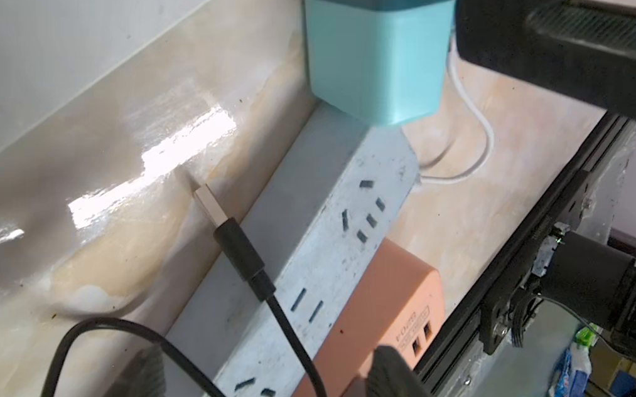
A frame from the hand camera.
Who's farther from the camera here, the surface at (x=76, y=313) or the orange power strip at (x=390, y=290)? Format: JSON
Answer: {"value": "orange power strip at (x=390, y=290)"}
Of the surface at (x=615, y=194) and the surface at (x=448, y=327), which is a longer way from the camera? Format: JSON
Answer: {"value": "surface at (x=615, y=194)"}
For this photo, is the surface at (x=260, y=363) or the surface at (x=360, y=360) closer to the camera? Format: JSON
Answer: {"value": "surface at (x=260, y=363)"}
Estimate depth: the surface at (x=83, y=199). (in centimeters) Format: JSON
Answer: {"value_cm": 10.3}
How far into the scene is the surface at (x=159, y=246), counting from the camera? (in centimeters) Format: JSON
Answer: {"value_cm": 12.6}
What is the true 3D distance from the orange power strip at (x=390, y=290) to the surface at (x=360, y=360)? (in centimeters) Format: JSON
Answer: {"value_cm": 3.2}
